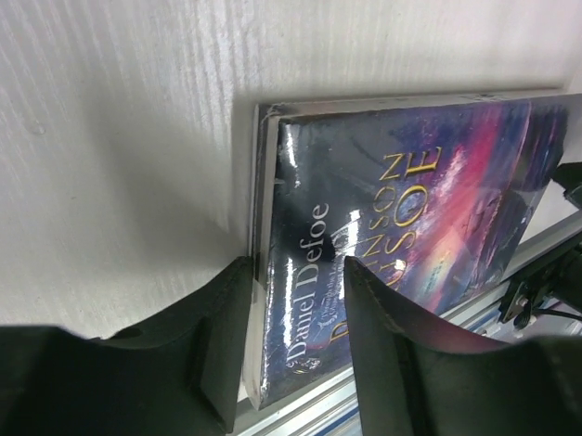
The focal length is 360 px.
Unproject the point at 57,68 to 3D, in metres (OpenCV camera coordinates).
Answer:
(-0.055, -0.036, 0.086)

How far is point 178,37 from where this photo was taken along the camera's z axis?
9.6cm

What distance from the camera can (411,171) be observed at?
14.9 cm

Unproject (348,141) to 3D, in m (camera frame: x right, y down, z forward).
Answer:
(0.020, -0.026, 0.123)

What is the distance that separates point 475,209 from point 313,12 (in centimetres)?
14.1

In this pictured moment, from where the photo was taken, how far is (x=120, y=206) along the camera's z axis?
4.35 inches

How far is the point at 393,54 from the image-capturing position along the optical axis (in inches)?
5.44

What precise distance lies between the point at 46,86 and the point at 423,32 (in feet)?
0.425

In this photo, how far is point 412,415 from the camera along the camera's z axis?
0.063 metres

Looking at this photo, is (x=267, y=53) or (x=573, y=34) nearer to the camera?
(x=267, y=53)

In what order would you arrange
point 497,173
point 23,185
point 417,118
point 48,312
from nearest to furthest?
point 23,185
point 48,312
point 417,118
point 497,173

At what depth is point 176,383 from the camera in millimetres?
64

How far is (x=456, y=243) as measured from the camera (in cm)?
20.6

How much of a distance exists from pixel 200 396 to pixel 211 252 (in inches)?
2.63

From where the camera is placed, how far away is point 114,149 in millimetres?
102

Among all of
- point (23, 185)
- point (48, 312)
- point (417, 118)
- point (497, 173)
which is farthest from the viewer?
point (497, 173)

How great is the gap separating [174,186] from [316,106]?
0.179 feet

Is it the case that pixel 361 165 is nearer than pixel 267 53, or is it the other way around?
pixel 267 53

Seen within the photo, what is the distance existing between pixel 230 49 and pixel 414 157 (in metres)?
0.083

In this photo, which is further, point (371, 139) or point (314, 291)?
point (314, 291)

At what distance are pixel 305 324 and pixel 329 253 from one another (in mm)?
38

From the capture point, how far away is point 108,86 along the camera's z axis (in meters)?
0.093

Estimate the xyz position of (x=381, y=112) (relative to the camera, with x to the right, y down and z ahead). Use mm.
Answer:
(32, -37, 126)
